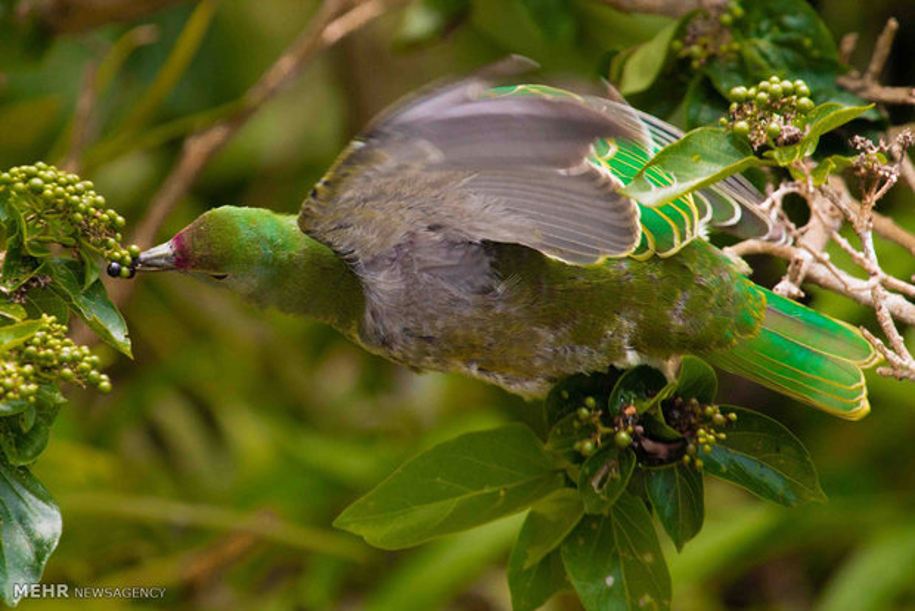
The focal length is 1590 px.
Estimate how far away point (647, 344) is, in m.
0.521
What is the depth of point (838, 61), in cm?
56.6
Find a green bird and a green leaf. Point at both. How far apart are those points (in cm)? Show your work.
Green bird: pixel (521, 250), depth ≈ 51.0 cm
Green leaf: pixel (455, 489), depth ≈ 48.6 cm
Offset in the image plane ≈ 7.7 cm
Depth offset = 51.0 − 48.6 = 2.4 cm
Distance = √(offset in the image plane² + depth offset²) = √(7.7² + 2.4²) = 8.1 cm
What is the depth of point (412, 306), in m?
0.511
